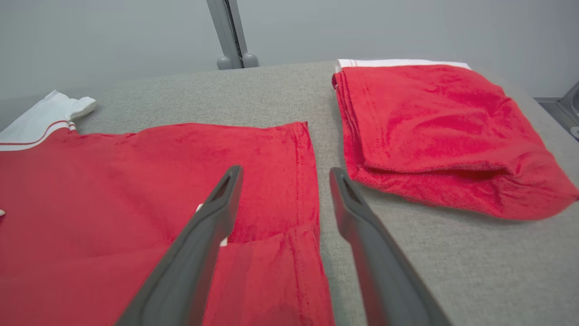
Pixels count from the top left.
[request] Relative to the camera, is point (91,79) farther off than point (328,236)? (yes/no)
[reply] yes
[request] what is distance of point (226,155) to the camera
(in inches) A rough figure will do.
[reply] about 8 inches
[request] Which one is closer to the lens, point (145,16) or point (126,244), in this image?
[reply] point (126,244)
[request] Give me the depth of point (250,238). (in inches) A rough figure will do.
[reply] about 6 inches
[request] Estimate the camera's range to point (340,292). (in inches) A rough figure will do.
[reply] about 5 inches
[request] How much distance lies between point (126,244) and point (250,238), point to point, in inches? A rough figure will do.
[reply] about 4 inches
